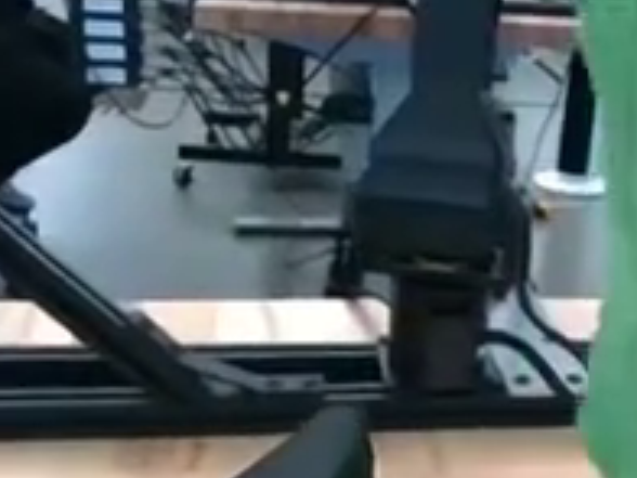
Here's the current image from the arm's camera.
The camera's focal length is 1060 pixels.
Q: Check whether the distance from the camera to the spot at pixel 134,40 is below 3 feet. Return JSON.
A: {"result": false}
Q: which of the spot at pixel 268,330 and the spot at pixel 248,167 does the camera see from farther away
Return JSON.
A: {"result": "spot at pixel 248,167"}
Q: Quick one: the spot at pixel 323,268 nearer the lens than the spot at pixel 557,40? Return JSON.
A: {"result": false}
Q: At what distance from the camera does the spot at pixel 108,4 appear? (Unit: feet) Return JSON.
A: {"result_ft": 7.0}
